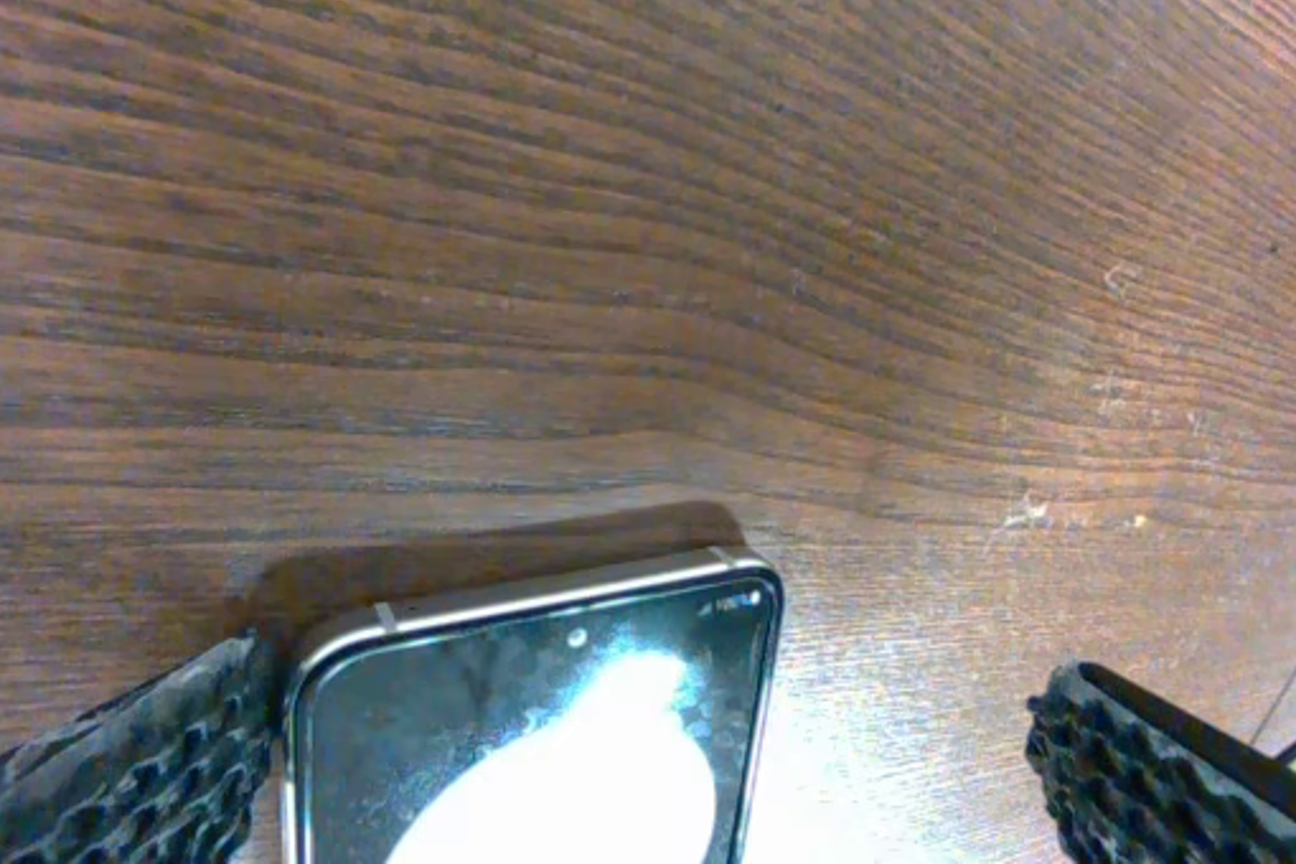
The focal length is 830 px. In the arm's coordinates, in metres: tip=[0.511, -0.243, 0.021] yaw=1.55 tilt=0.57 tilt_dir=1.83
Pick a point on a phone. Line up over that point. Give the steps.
Phone: at (527, 712)
Where the gripper would land: (588, 620)
Error right in the image ≈ -0.010 m
Error up in the image ≈ -0.011 m
Image right, in the arm's axes = (cos(yaw), sin(yaw)) = (cos(1.55), sin(1.55)) = (0.021, 1.000)
Image up, in the arm's axes = (-sin(yaw), cos(yaw)) = (-1.000, 0.021)
Move = error right · image right + error up · image up = -0.010 · (0.021, 1.000) + (-0.011) · (-1.000, 0.021) = (0.011, -0.010) m
New position = tip + move = (0.511, -0.243) + (0.011, -0.010) = (0.522, -0.253) m
Length of the move = √(0.011² + (-0.010)²) = 0.015 m
Lined up to begin with (within 0.02 m)? 0.015 < 0.02, so yes
